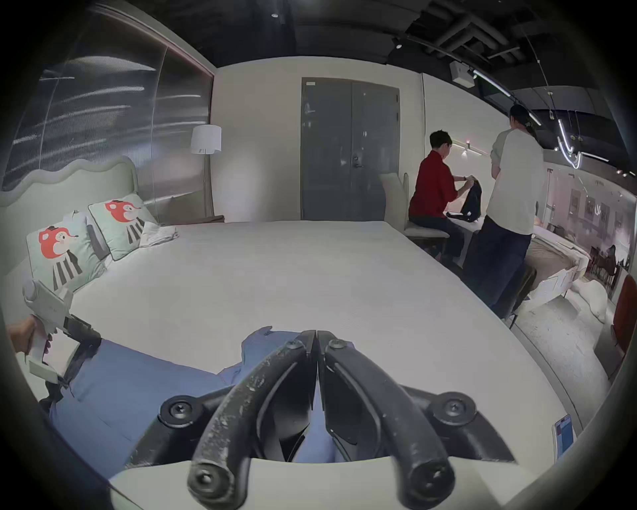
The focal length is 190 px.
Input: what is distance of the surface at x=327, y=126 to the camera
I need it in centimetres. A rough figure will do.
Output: 219
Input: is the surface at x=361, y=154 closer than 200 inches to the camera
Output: Yes
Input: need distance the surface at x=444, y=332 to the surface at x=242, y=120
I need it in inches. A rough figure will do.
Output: 118
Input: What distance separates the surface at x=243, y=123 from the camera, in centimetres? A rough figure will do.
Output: 208
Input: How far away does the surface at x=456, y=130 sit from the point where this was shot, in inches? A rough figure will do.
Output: 83
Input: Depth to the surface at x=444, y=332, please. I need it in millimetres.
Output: 309
